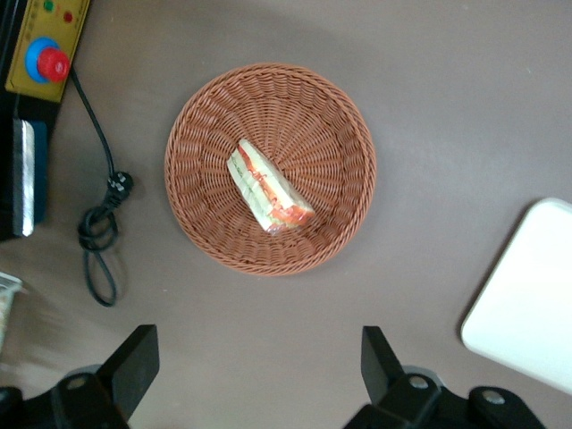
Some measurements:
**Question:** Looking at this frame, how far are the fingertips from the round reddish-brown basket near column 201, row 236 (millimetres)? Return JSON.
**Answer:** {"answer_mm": 362}

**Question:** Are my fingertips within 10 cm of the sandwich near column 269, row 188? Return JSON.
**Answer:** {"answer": false}

